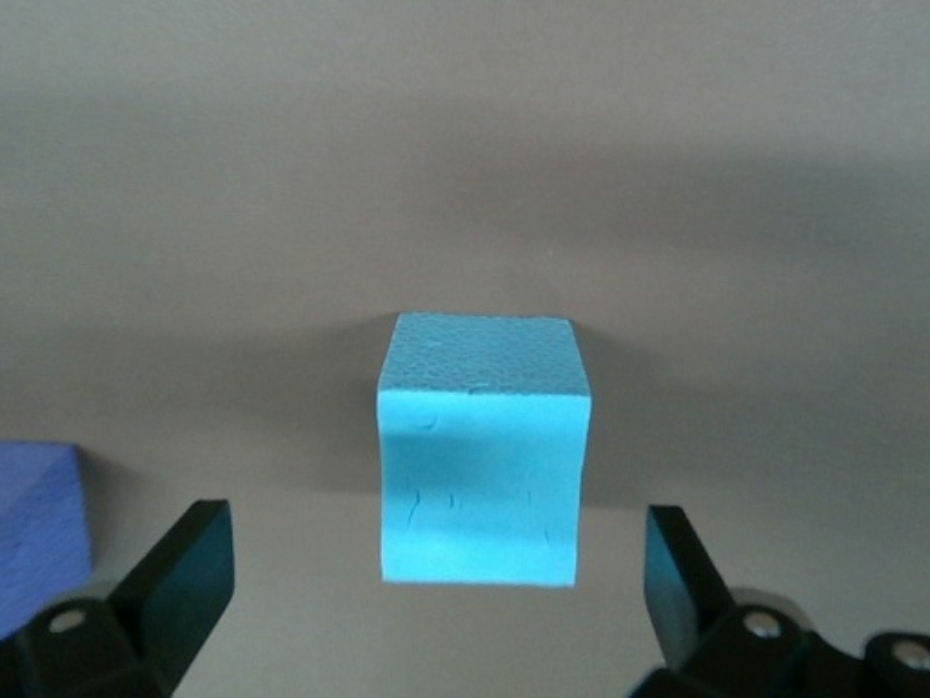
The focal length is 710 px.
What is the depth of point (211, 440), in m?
0.26
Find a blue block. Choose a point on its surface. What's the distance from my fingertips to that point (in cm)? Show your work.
Where the fingertips would meet: pixel (445, 520), depth: about 16.4 cm
Blue block: pixel (484, 397), depth: about 18.8 cm
Ahead = object depth - fingertip depth = 18.8 - 16.4 = 2.4 cm
Right of the fingertips: about 0.9 cm
Down from the fingertips: about -2.4 cm
Straight-line distance = sqrt(ahead^2 + right^2 + down^2) = sqrt(2.4^2 + 0.9^2 + (-2.4)^2) = 3.5 cm
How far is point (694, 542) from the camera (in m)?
0.13
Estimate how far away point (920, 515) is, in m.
0.27
